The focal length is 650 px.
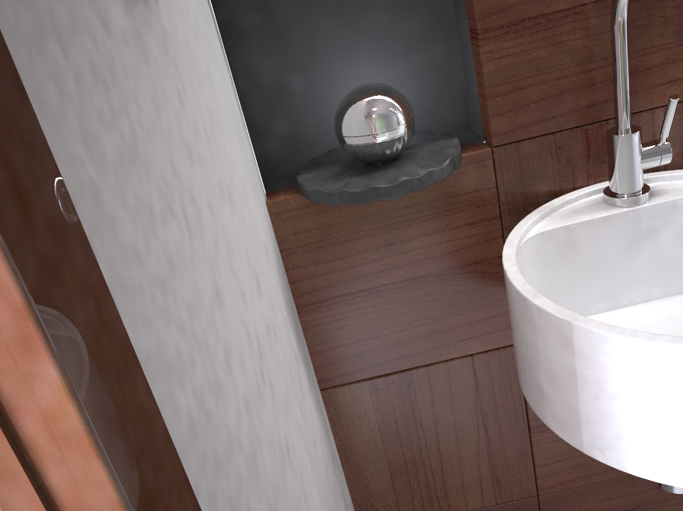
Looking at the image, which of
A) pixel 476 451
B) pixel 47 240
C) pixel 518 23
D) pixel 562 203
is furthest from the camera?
pixel 476 451

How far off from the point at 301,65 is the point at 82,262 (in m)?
0.74

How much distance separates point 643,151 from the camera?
83cm

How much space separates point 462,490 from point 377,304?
1.31 feet

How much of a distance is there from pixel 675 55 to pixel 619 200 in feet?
0.66

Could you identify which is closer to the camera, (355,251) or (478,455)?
(355,251)

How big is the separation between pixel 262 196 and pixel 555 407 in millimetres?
441

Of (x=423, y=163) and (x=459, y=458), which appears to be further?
(x=459, y=458)

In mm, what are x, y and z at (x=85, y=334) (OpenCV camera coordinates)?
(-87, 27, 221)

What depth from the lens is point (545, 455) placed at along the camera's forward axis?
43.4 inches

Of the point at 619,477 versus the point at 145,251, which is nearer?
the point at 145,251

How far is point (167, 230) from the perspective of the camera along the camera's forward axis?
1.18 feet

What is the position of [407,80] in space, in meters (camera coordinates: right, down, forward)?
(0.10, -0.25, 0.94)

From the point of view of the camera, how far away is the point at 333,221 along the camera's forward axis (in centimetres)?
90

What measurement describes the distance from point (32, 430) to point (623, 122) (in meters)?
0.79

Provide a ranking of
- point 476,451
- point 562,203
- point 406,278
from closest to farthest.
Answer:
point 562,203, point 406,278, point 476,451

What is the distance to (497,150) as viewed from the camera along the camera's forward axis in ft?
2.88

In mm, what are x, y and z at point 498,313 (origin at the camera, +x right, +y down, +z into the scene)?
(234, 87, 984)

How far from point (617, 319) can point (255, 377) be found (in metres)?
0.57

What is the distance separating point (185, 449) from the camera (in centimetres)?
30

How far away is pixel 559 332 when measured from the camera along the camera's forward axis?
0.65m

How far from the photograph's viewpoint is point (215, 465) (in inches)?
13.6

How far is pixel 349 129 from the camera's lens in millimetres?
801
